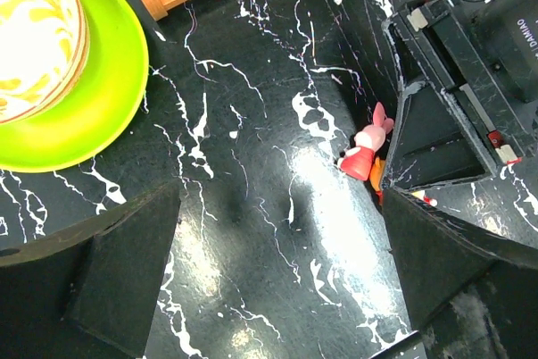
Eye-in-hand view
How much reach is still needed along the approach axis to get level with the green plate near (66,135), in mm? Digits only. 87
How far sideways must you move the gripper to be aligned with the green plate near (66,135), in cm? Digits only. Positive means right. -15.9
